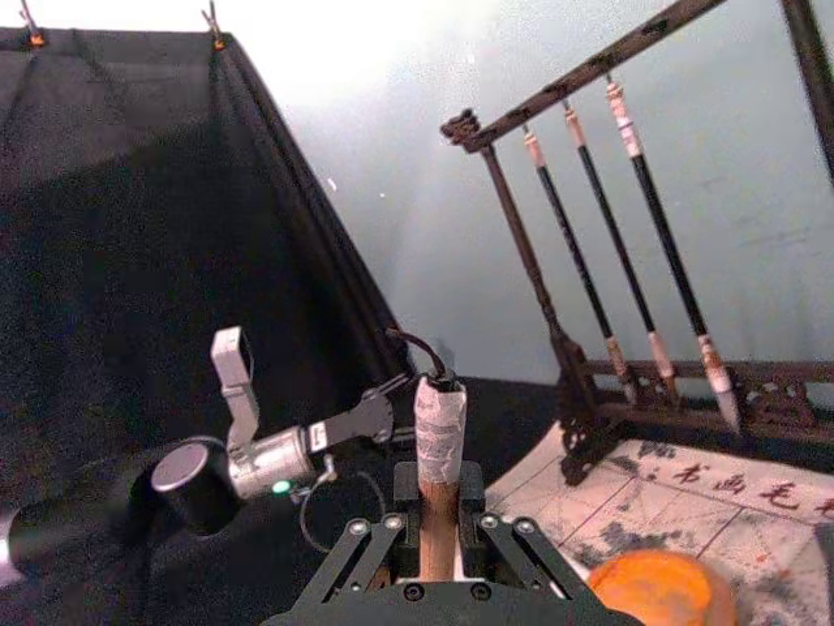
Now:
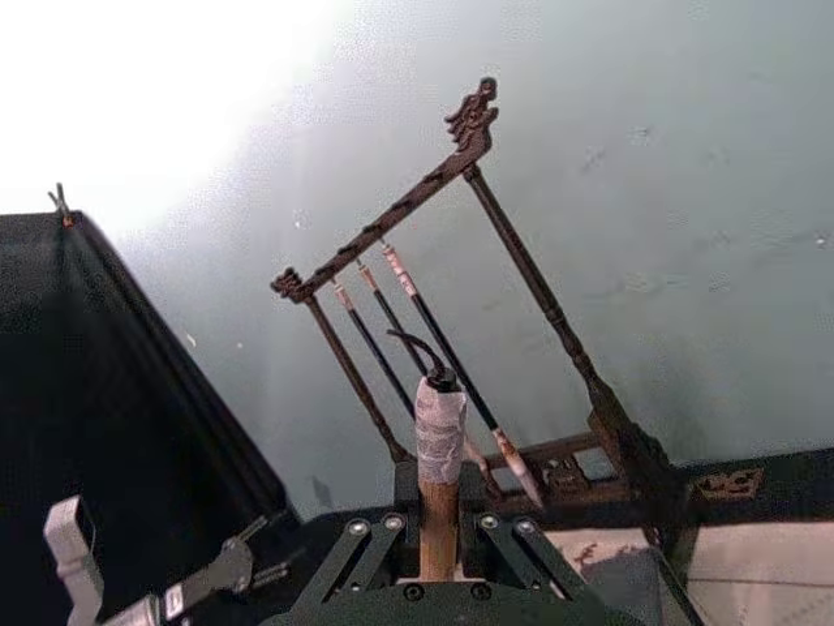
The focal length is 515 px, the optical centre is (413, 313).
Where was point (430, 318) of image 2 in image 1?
[651, 189]
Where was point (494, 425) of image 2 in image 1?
[702, 331]
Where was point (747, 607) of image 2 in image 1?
out of view
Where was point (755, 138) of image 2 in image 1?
out of view
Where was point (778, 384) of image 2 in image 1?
out of view
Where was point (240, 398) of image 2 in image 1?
[375, 250]
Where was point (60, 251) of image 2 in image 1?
[212, 75]
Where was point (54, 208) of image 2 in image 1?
[206, 27]
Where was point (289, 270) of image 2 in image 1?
[467, 112]
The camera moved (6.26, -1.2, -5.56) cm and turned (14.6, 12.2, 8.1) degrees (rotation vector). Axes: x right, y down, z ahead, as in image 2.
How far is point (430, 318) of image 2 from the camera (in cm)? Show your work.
In image 1: (651, 189)
Lens distortion: small
Without the rotation = (651, 189) rotated by (-14.6, -12.2, -8.1) degrees = (514, 305)
Shift in x = 514 - 430 = 84 px
Pixels from centre = 514 - 413 = 101 px
Depth = (focal length * move right - pixels from centre * move ahead) / shift = (515 * 6.26 - 101 * (-5.56)) / 84 = (3223.9 - (-561.56)) / 84 = 3785.46 / 84 = 45.1 cm
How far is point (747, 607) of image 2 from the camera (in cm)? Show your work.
In image 1: out of view, so can't triangulate
Depth ≈ 31.0 cm
